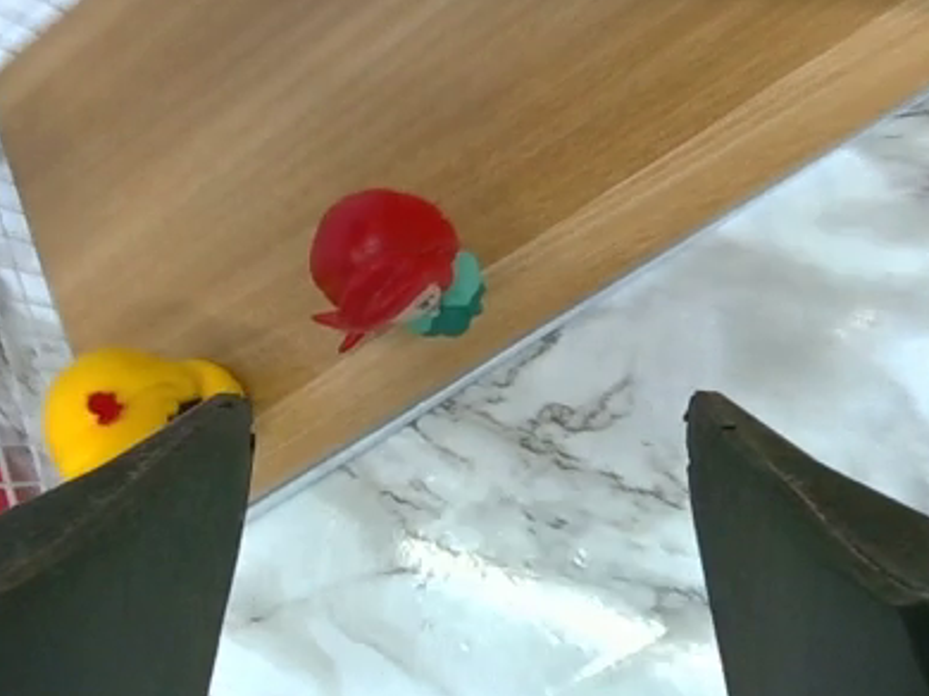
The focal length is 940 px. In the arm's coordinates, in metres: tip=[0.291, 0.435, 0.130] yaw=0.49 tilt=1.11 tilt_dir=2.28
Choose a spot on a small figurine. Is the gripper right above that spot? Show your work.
Small figurine: at (389, 261)
Going straight down, the gripper lands at: (645, 441)
Gap right in the image ≈ -0.041 m
Gap up in the image ≈ 0.039 m
Image right, in the arm's axes = (cos(yaw), sin(yaw)) = (cos(0.49), sin(0.49)) = (0.882, 0.471)
Image up, in the arm's axes = (-sin(yaw), cos(yaw)) = (-0.471, 0.882)
Move = gap right × image right + gap up × image up = -0.041 × (0.882, 0.471) + 0.039 × (-0.471, 0.882) = (-0.055, 0.015) m
New position = tip + move = (0.291, 0.435) + (-0.055, 0.015) = (0.236, 0.450) m
Length of the move = √((-0.055)² + 0.015²) = 0.057 m
Lined up (within 0.02 m)? 0.057 ≥ 0.02, so no
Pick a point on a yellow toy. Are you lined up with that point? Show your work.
Yellow toy: at (113, 399)
Going straight down, the gripper lands at: (645, 441)
Gap right in the image ≈ -0.120 m
Gap up in the image ≈ 0.011 m
Image right, in the arm's axes = (cos(yaw), sin(yaw)) = (cos(0.49), sin(0.49)) = (0.882, 0.471)
Image up, in the arm's axes = (-sin(yaw), cos(yaw)) = (-0.471, 0.882)
Move = gap right × image right + gap up × image up = -0.120 × (0.882, 0.471) + 0.011 × (-0.471, 0.882) = (-0.111, -0.047) m
New position = tip + move = (0.291, 0.435) + (-0.111, -0.047) = (0.180, 0.388) m
Length of the move = √((-0.111)² + (-0.047)²) = 0.121 m
Lined up (within 0.02 m)? 0.121 ≥ 0.02, so no
